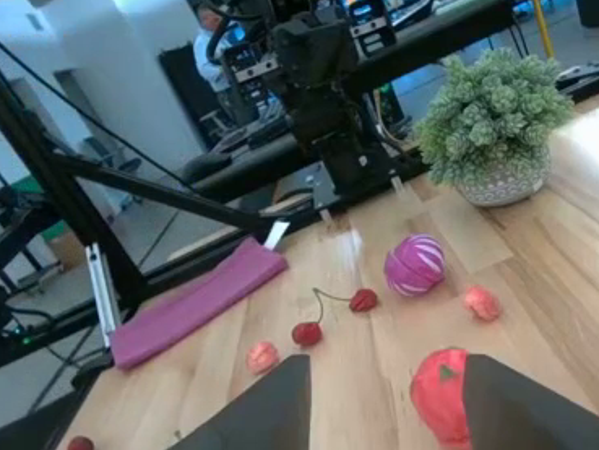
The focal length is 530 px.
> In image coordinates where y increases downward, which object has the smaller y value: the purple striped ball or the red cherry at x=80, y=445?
The purple striped ball.
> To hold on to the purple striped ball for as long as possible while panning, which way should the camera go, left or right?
Right.
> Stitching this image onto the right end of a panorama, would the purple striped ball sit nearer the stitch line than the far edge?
No.
